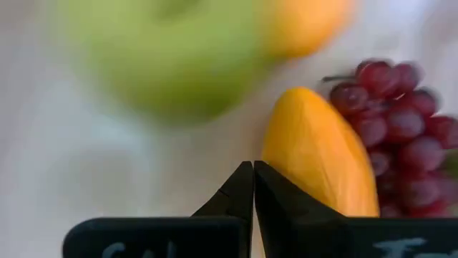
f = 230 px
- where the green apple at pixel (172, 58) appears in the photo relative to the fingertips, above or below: above
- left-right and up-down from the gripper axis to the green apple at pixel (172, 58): 4.1 centimeters left, 5.0 centimeters up
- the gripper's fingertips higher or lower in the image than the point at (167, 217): higher
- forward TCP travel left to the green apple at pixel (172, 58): 3.0 centimeters
